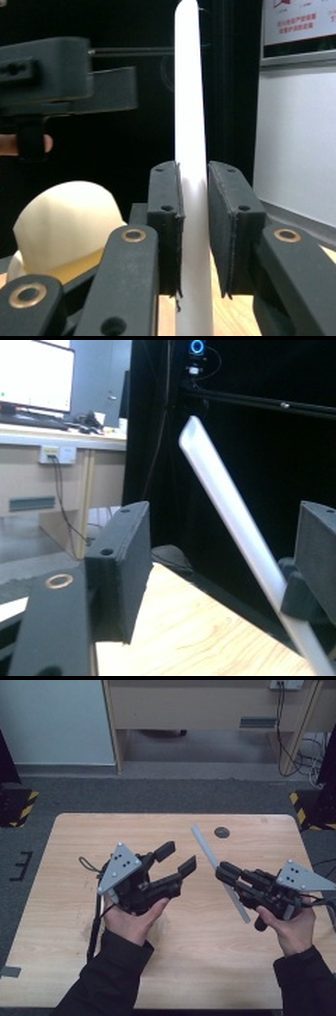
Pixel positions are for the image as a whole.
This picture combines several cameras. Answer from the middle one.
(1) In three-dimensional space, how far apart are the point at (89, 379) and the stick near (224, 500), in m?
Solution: 4.89
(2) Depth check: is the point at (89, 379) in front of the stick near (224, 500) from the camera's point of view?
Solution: no
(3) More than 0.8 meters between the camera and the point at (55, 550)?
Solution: yes
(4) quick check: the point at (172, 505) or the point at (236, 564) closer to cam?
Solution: point at (236, 564)
